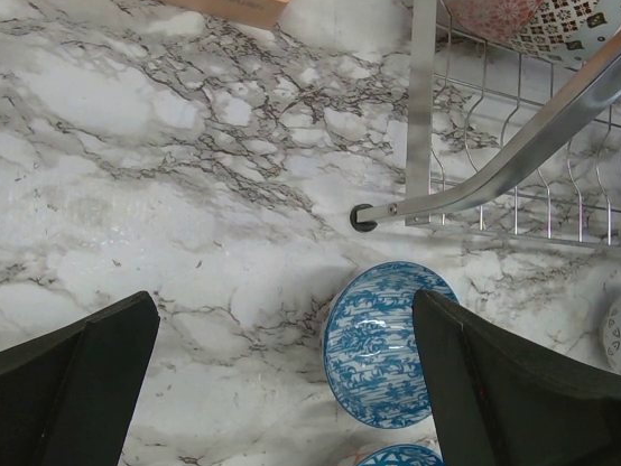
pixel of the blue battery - not in the image
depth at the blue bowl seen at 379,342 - 0.36 metres
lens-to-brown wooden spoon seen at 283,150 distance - no brown wooden spoon in this image
